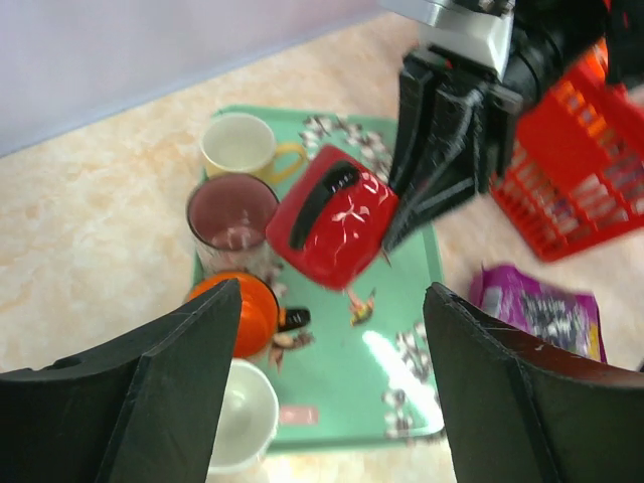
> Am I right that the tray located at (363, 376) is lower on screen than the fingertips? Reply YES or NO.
YES.
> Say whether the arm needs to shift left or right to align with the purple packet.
Right for the purple packet.
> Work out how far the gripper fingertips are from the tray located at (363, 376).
About 32.7 centimetres.
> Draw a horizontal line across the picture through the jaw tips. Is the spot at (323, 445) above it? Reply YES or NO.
NO.
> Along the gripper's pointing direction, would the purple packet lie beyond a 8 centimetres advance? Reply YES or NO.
YES
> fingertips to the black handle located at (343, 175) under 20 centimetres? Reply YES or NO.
YES
